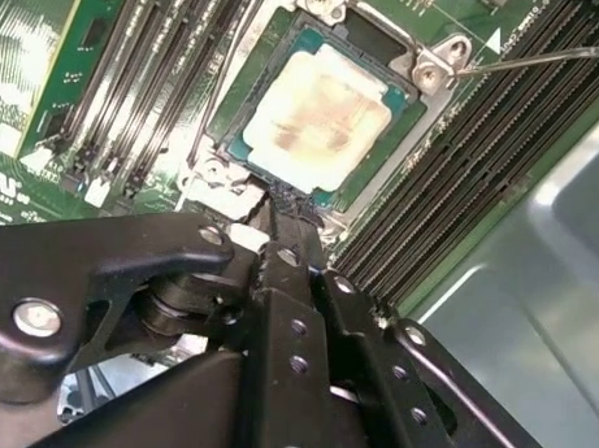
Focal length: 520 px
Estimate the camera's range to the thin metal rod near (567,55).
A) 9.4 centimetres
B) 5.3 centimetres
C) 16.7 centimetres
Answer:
C
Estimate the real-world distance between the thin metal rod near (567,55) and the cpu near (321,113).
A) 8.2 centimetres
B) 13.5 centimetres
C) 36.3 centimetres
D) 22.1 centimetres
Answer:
A
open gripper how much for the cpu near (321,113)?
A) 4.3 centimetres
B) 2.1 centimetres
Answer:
A
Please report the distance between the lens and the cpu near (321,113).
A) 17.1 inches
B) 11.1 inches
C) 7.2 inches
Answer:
C
